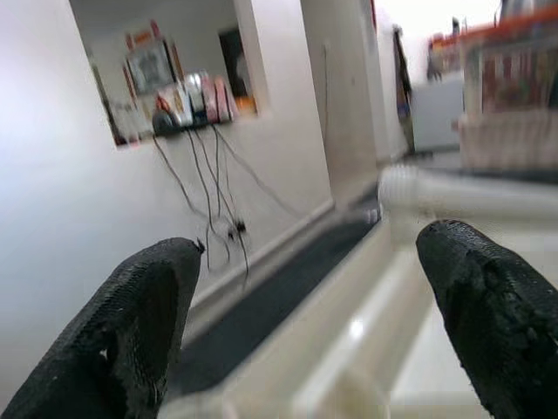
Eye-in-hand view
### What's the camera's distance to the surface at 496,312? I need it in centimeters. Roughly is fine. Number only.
7

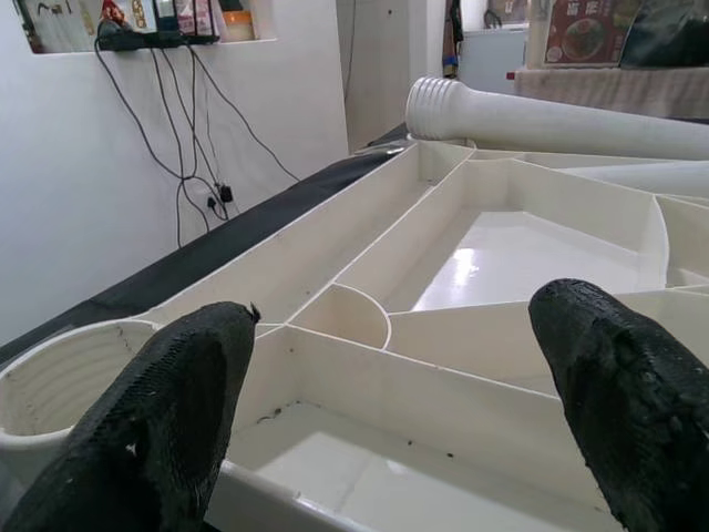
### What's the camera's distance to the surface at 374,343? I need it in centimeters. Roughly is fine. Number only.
18

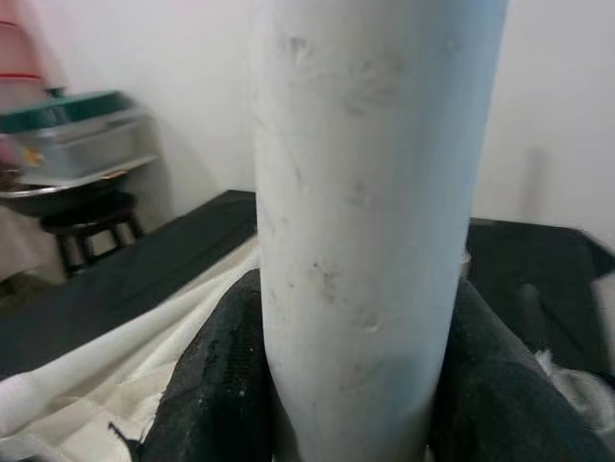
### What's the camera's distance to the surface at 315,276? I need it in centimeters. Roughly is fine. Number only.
5

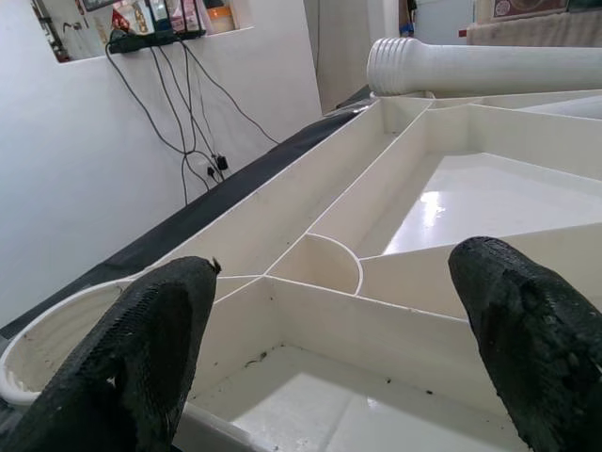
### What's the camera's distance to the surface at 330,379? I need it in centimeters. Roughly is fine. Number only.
14

